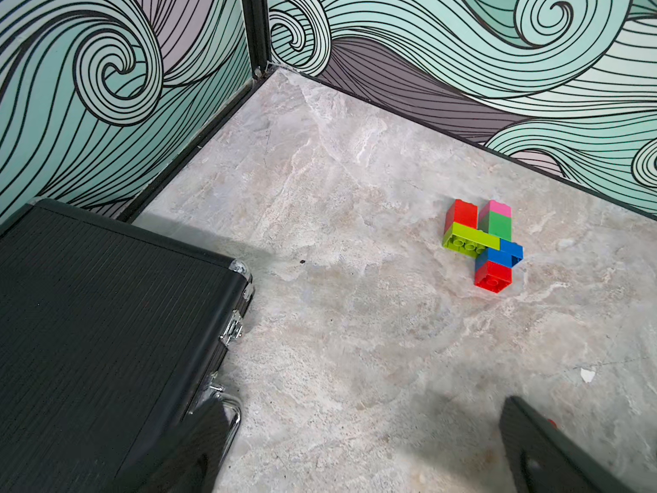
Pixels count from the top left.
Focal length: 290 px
the black case at (69,334) sideways correction:
Left 8.7in.
the black case at (69,334) axial distance ahead of gripper:
4.0in.
